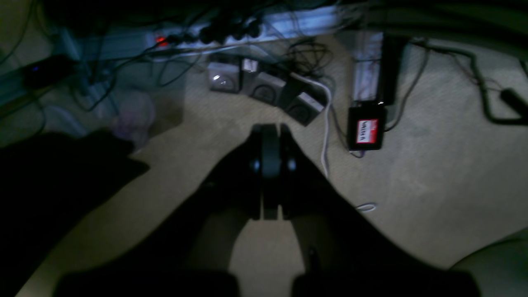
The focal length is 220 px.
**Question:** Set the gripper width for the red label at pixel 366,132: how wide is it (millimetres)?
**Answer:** 64 mm

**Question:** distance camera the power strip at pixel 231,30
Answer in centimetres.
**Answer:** 58.6 cm

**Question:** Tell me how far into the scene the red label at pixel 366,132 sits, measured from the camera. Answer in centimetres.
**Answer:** 70.8 cm

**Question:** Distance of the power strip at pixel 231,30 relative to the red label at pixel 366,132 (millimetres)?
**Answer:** 498 mm

